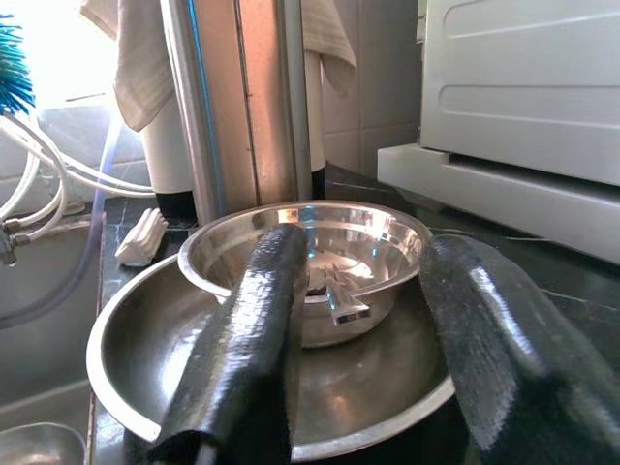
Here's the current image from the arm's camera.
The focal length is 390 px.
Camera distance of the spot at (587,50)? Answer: Maybe 32 cm.
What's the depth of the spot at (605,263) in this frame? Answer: It's roughly 30 cm from the lens.
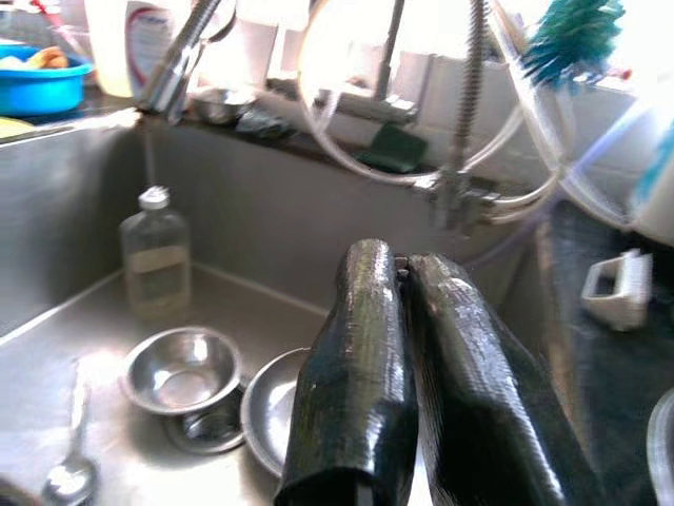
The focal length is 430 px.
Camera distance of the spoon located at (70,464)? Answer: Maybe 37 cm.
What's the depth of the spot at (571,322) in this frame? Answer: It's roughly 28 cm from the lens.
